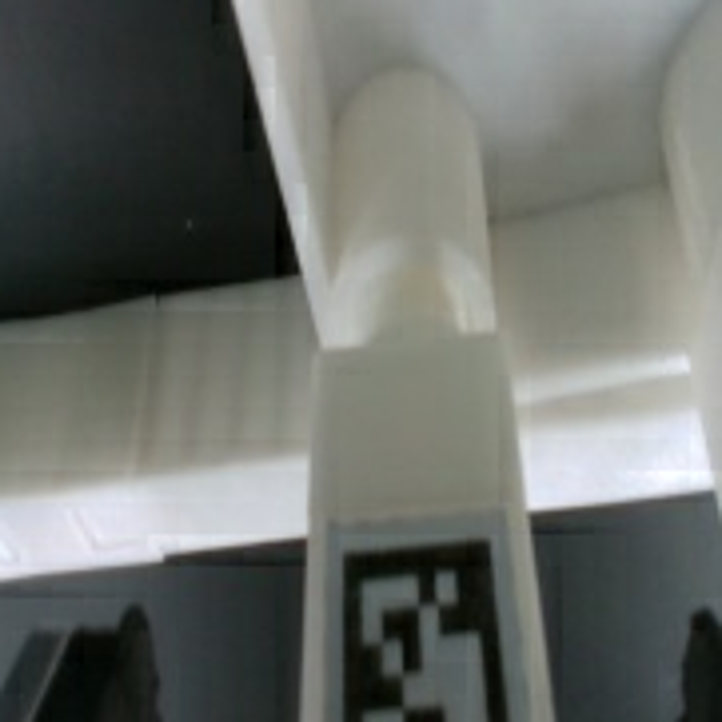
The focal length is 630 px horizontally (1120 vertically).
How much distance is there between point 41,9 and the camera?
0.119 metres

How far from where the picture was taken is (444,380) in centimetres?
9.6

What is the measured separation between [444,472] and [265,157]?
0.065m

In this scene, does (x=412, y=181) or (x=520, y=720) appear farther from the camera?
(x=412, y=181)

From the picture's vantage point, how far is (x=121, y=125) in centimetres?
13.2

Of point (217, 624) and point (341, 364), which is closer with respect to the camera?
point (341, 364)

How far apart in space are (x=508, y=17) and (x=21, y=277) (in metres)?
0.118

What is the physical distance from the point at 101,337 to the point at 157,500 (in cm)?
2.9

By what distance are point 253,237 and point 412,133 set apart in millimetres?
49

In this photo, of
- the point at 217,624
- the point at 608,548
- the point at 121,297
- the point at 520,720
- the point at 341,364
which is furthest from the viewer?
the point at 217,624

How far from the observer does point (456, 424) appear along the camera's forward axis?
93mm

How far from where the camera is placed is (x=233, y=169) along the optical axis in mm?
137

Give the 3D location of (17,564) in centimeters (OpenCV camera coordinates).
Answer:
(-8.5, 2.8, 16.0)

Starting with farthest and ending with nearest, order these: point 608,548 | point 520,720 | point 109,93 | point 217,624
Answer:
point 217,624 > point 608,548 > point 109,93 > point 520,720

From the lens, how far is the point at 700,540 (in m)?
0.215

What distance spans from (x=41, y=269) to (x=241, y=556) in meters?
0.090

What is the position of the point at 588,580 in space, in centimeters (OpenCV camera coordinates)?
(8.2, 4.5, 22.8)

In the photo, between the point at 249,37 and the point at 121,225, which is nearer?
the point at 249,37

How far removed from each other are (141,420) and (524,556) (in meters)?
0.095

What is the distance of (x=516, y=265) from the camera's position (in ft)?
0.449

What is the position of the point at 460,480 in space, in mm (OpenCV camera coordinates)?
(14, 10, 90)

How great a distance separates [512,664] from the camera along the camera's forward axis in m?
0.081

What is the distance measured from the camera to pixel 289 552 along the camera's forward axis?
218 mm
